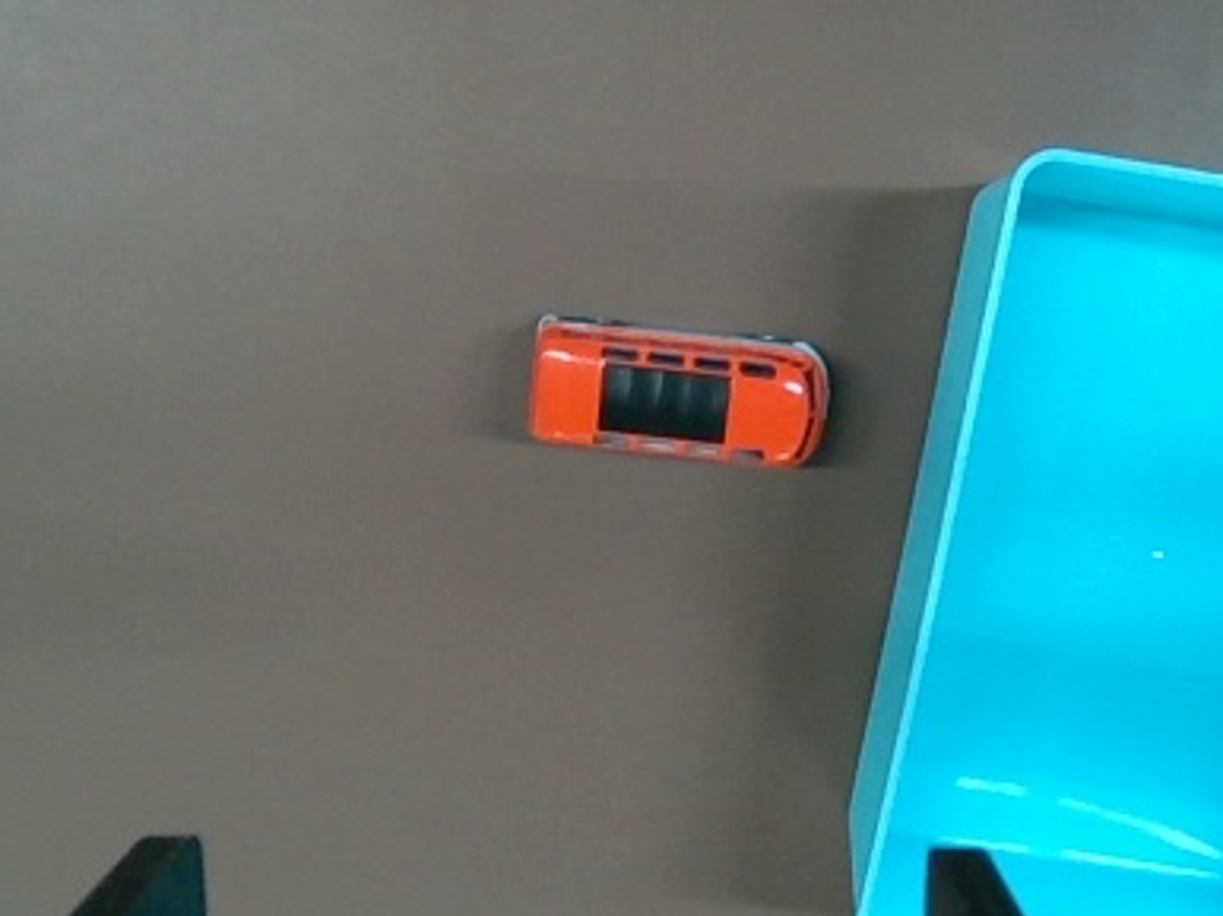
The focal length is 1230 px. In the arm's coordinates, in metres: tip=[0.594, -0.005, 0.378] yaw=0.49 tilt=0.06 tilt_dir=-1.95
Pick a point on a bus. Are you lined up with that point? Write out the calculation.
Bus: at (676, 391)
Where the gripper would land: (660, 444)
Error right in the image: about 0.007 m
Error up in the image: about 0.021 m
Image right, in the arm's axes = (cos(yaw), sin(yaw)) = (cos(0.49), sin(0.49)) = (0.882, 0.471)
Image up, in the arm's axes = (-sin(yaw), cos(yaw)) = (-0.471, 0.882)
Move = error right * image right + error up * image up = 0.007 * (0.882, 0.471) + 0.021 * (-0.471, 0.882) = (-0.004, 0.022) m
Target = tip + move = (0.594, -0.005) + (-0.004, 0.022) = (0.590, 0.017) m
Distance to move = sqrt((-0.004)^2 + 0.022^2) = 0.022 m
Lined up (within 0.02 m)? 0.022 >= 0.02, so no
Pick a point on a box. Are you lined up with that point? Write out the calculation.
Box: at (920, 610)
Where the gripper would land: (660, 444)
Error right in the image: about 0.097 m
Error up in the image: about -0.055 m
Image right, in the arm's axes = (cos(yaw), sin(yaw)) = (cos(0.49), sin(0.49)) = (0.882, 0.471)
Image up, in the arm's axes = (-sin(yaw), cos(yaw)) = (-0.471, 0.882)
Move = error right * image right + error up * image up = 0.097 * (0.882, 0.471) + (-0.055) * (-0.471, 0.882) = (0.111, -0.003) m
Target = tip + move = (0.594, -0.005) + (0.111, -0.003) = (0.705, -0.008) m
Distance to move = sqrt(0.111^2 + (-0.003)^2) = 0.111 m
Lined up (within 0.02 m)? 0.111 >= 0.02, so no
